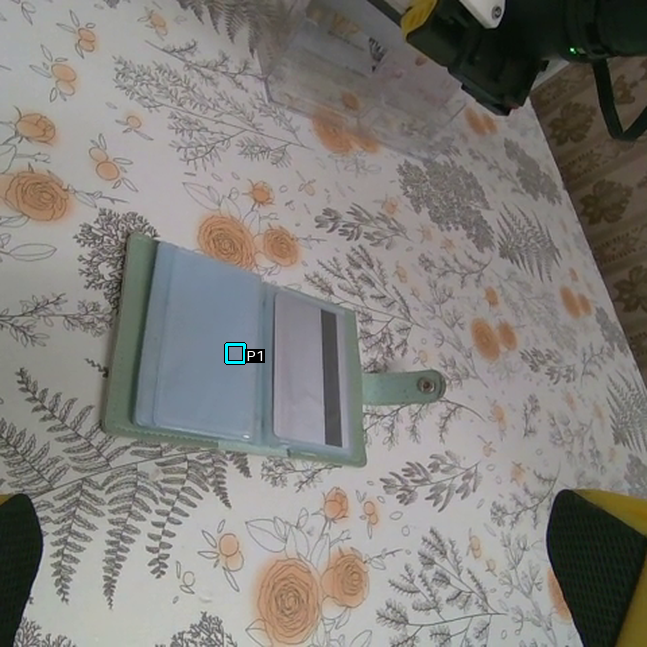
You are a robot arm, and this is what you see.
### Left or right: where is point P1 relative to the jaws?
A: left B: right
A

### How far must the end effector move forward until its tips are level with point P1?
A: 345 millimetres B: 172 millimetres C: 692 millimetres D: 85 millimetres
B

